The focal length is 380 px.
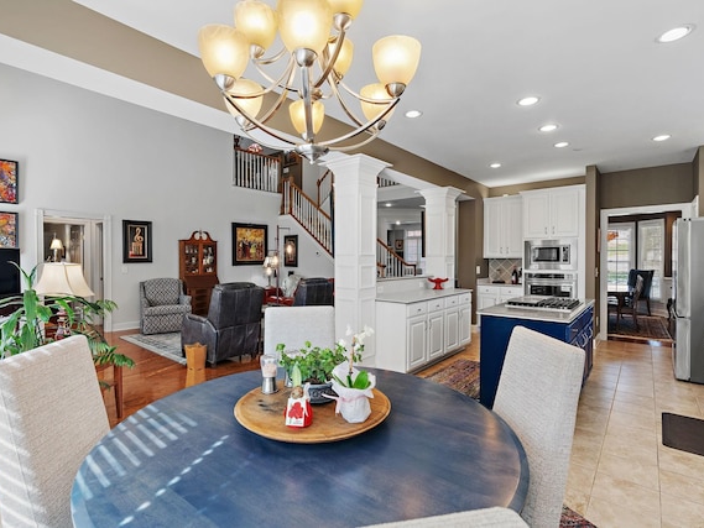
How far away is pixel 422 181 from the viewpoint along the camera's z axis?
17.0ft

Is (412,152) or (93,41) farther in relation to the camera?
(412,152)

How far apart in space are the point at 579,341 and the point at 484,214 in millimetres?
3810

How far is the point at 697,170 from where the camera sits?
476 cm

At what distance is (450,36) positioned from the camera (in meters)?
2.30

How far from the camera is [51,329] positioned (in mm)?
4096

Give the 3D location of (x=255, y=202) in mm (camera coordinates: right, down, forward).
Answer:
(-2287, -1464, 8935)

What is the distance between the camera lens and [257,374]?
190 cm

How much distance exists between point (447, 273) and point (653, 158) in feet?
10.1

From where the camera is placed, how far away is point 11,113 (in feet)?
17.8

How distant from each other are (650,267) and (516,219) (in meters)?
4.37

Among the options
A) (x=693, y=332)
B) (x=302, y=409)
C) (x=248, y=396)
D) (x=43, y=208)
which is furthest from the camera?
(x=43, y=208)

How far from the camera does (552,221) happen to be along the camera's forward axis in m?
5.85

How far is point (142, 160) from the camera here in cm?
701

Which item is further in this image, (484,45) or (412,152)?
(412,152)

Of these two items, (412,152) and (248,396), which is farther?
(412,152)

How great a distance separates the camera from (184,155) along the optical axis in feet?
25.1

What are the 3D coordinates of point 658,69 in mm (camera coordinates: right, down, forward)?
(2173, -1377, 2732)

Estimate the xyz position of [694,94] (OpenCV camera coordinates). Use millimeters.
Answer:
(2790, -1382, 3146)

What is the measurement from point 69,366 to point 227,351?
348cm

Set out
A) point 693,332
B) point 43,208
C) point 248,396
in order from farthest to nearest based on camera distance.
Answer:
point 43,208
point 693,332
point 248,396

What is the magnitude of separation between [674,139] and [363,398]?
499 cm

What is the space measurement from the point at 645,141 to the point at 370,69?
360 centimetres
